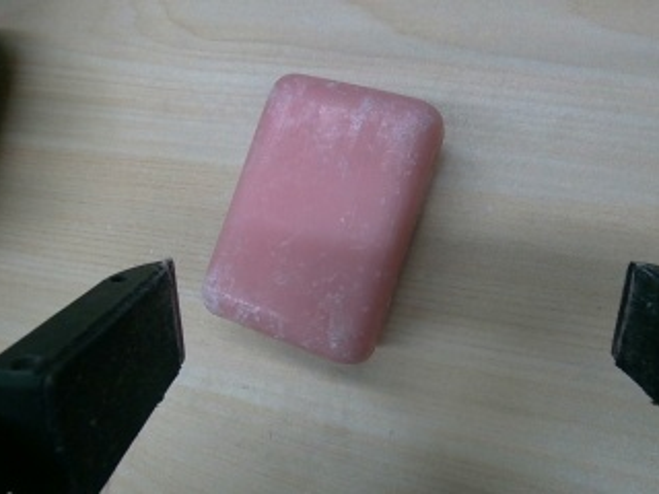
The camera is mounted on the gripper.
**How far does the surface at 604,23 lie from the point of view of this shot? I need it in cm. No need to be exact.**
13 cm

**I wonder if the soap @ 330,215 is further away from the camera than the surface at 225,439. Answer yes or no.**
no

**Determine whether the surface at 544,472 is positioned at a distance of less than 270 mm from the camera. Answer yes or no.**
yes

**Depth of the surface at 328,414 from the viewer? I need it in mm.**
146 mm

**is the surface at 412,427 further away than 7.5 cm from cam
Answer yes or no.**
yes

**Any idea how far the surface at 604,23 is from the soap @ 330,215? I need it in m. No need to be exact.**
0.11 m

